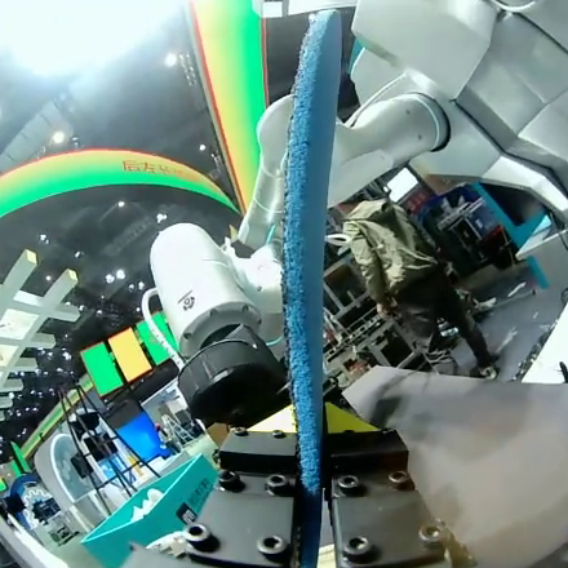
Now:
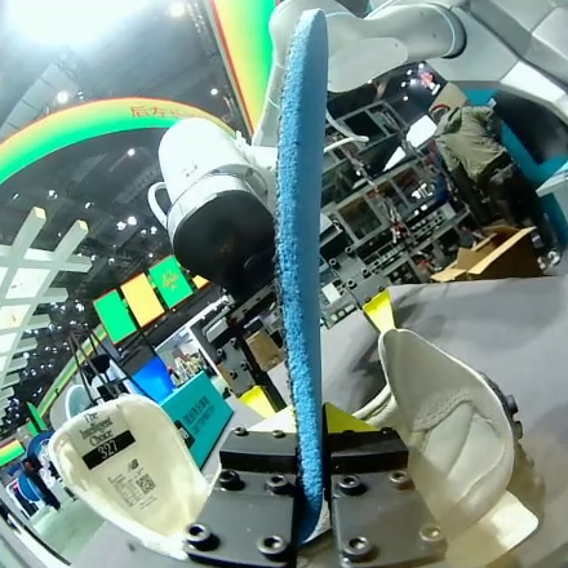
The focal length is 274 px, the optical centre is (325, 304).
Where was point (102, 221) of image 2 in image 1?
[91, 271]
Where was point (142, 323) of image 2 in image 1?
[129, 378]
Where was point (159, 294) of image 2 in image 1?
[146, 350]
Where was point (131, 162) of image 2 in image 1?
[120, 213]
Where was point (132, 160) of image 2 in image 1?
[122, 212]
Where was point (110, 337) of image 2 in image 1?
[96, 389]
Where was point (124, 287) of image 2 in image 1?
[111, 340]
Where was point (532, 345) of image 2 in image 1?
[495, 459]
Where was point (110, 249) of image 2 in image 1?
[98, 300]
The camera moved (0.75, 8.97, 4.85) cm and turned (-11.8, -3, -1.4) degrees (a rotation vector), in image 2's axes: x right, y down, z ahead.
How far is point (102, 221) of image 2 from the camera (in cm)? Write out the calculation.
Same point in image 1: (91, 271)
Lens distortion: too large to triangulate
Estimated depth ≈ 428.8 cm
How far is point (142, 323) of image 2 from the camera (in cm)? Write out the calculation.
Same point in image 1: (129, 378)
Lens distortion: too large to triangulate
Estimated depth ≈ 593.0 cm
